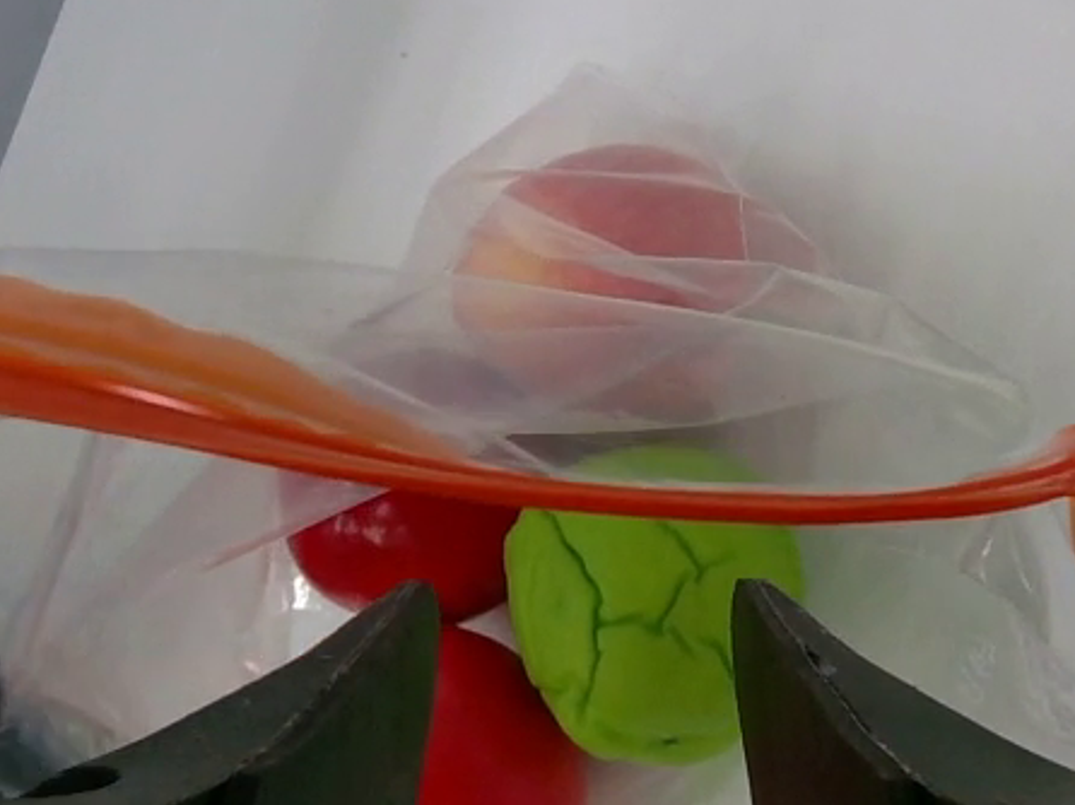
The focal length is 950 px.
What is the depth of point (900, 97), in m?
0.25
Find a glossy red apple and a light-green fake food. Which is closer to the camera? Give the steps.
Glossy red apple: pixel (502, 786), depth ≈ 21.5 cm
Light-green fake food: pixel (620, 601), depth ≈ 19.3 cm
Comparison: 19.3 < 21.5
Closer to the camera: light-green fake food
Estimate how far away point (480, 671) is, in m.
0.23
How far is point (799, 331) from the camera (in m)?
0.24
